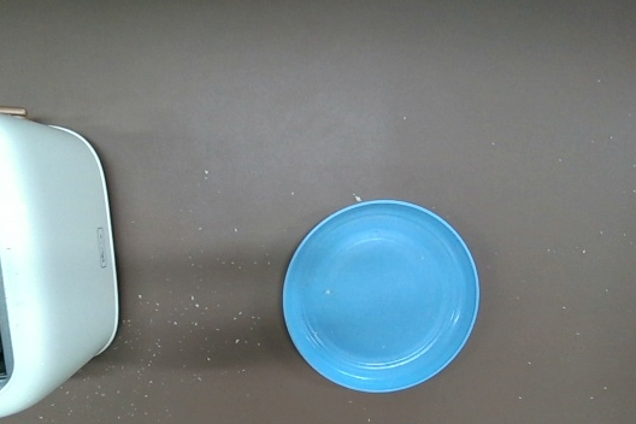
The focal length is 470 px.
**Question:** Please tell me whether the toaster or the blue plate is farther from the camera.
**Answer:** blue plate

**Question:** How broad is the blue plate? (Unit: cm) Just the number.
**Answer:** 19.9

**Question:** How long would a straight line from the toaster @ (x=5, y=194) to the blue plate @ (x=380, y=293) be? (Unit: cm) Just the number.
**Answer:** 34.3

